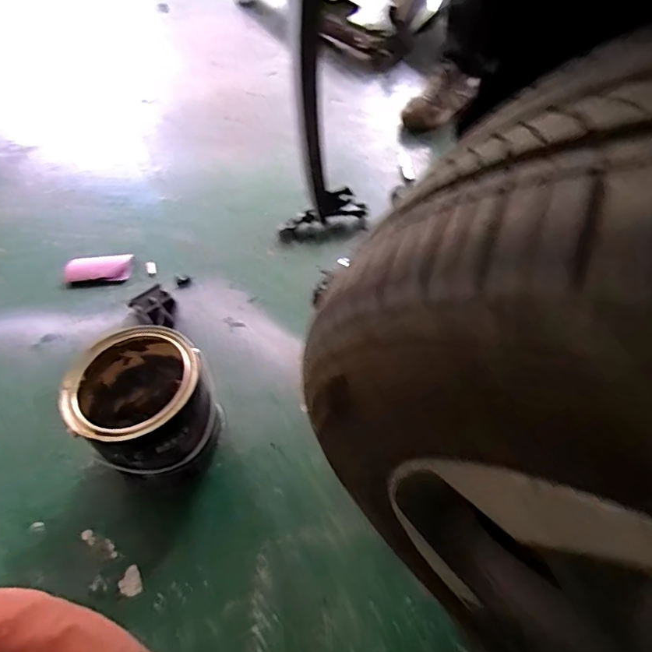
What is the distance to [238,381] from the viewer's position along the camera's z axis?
800mm

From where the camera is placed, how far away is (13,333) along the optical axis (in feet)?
2.88

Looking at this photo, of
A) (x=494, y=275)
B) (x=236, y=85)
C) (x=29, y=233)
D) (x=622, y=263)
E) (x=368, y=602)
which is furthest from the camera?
(x=236, y=85)

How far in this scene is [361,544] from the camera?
0.63 m

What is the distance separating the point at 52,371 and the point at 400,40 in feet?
4.35

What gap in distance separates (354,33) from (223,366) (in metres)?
1.15

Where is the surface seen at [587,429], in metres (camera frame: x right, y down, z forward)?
(0.068, 0.027, 0.131)

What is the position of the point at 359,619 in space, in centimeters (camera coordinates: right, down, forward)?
(3.8, 32.8, 58.3)

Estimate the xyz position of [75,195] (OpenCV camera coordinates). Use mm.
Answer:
(-559, -293, 1119)

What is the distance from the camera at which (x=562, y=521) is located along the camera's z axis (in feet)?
0.65

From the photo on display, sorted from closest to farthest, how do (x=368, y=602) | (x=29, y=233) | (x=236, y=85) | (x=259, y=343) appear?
(x=368, y=602) < (x=259, y=343) < (x=29, y=233) < (x=236, y=85)

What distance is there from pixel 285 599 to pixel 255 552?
66mm

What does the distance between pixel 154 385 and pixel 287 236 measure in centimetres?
38.7

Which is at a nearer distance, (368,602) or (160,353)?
(368,602)

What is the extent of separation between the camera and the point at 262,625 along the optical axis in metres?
0.59

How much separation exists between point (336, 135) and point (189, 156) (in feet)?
1.17

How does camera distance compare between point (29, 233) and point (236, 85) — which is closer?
point (29, 233)

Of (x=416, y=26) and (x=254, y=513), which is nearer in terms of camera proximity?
(x=254, y=513)

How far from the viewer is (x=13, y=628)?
0.30 metres

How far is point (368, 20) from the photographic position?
168.5 centimetres

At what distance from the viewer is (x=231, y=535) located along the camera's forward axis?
0.66 meters

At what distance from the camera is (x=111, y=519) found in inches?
26.45

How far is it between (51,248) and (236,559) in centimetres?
73.0
